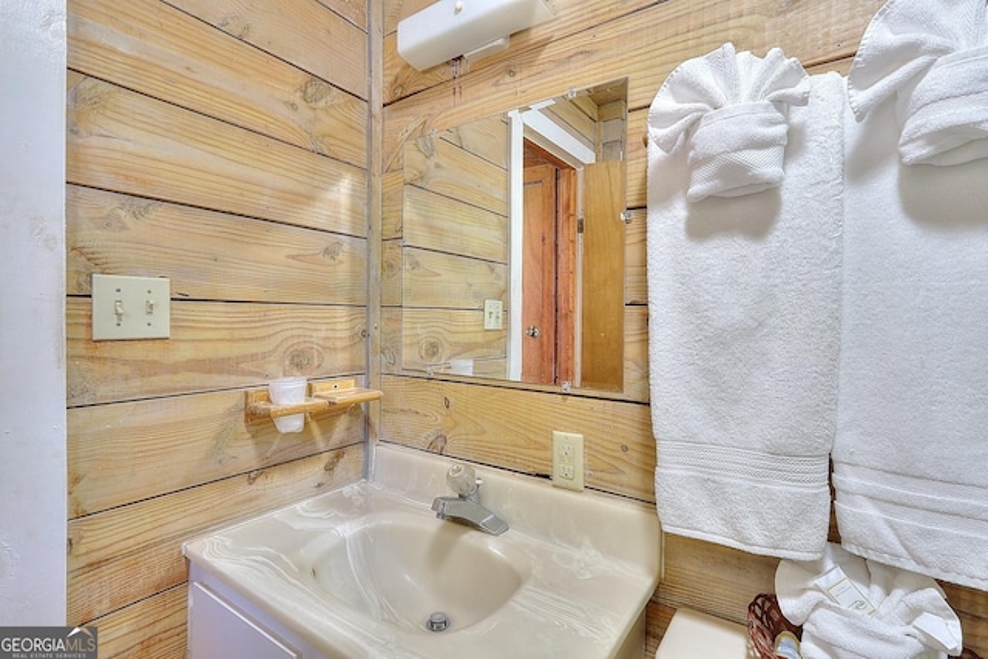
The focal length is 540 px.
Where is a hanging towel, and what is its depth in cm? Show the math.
Location: (744, 324)
Edges: (744, 56), (744, 547)
Size in the image = 547 - 56 = 491 px
Real size ≈ 67.6 cm
Depth = focal length × real size / size in the image = 540 × 67.6 / 491 = 74.3 cm
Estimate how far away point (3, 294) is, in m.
0.76
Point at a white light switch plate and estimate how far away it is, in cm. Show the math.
Location: (130, 307)
Edges: (93, 307), (170, 307)
Size in the image = 170 - 93 = 77 px
Real size ≈ 12.5 cm
Depth = focal length × real size / size in the image = 540 × 12.5 / 77 = 87.7 cm
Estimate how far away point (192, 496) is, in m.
0.96
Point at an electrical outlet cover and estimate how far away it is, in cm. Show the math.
Location: (568, 460)
Edges: (565, 432), (570, 488)
Size in the image = √((570 - 565)² + (488 - 432)²) = 56 px
Real size ≈ 10.0 cm
Depth = focal length × real size / size in the image = 540 × 10.0 / 56 = 96.4 cm
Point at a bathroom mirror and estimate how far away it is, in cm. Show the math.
Location: (517, 244)
Edges: (490, 377), (551, 99)
Size in the image = √((551 - 490)² + (377 - 99)²) = 285 px
Real size ≈ 55.6 cm
Depth = focal length × real size / size in the image = 540 × 55.6 / 285 = 105.3 cm
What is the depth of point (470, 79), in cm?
111.4
